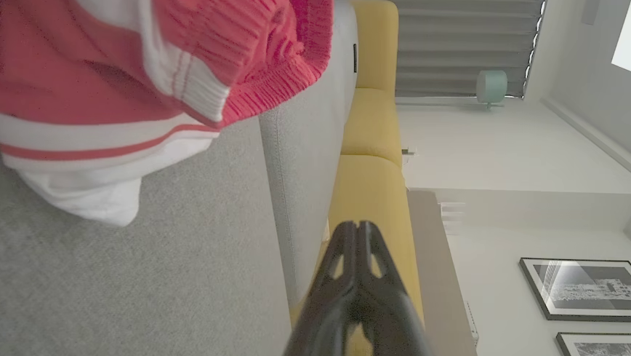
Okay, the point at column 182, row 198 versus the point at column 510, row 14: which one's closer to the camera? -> the point at column 182, row 198
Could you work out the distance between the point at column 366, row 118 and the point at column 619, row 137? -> 6.9 ft
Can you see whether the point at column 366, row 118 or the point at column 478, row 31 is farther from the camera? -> the point at column 478, row 31
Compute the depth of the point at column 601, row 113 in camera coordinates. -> 9.1 ft
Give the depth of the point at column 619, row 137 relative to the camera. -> 8.4 ft
